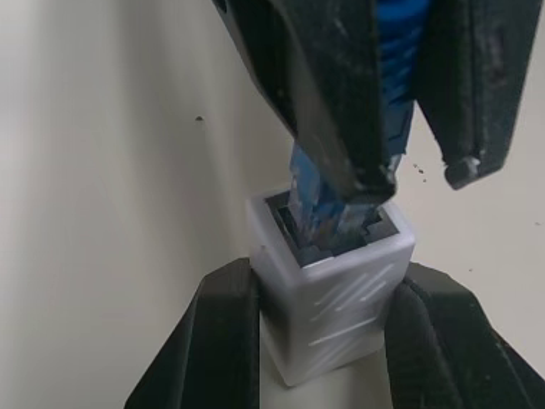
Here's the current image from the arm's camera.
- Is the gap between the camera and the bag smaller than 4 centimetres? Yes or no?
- I can't spot any bag.
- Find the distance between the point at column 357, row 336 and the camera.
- The distance from the camera to the point at column 357, row 336 is 9.3 centimetres.
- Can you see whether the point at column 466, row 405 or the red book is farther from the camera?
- I can't answer that: there isn't a red book in the photo.
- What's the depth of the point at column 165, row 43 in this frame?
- Relative to the camera, the point at column 165, row 43 sits at a depth of 15.1 centimetres.
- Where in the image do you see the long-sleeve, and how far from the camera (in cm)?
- I can't see the long-sleeve here.
